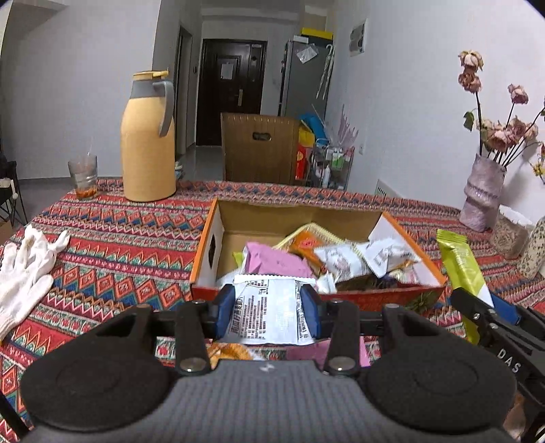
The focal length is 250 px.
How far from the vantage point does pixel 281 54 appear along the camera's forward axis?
3.917m

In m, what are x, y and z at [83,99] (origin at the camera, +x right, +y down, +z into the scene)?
(-2.129, -1.476, 2.071)

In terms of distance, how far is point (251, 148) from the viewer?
1.172 meters

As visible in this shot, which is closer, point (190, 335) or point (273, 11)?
point (190, 335)

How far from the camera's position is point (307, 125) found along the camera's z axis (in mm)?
2667

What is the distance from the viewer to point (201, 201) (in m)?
0.590

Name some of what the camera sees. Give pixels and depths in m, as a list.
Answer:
- white snack packet [269, 311]: 0.133 m
- snack box [374, 300]: 0.267 m

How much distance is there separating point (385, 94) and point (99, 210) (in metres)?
1.778

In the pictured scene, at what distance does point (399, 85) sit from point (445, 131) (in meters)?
0.569

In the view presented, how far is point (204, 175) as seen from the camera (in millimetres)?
3091

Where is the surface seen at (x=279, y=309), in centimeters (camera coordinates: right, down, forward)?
(0.6, 4.5, 13.4)

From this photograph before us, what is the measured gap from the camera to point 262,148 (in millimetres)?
1189

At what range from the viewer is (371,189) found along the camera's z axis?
1717 millimetres

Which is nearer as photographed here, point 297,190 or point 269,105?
point 297,190

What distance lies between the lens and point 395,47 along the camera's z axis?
1.225 metres

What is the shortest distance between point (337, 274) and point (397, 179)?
4.337ft

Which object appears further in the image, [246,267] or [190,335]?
[246,267]

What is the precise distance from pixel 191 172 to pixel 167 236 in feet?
9.537
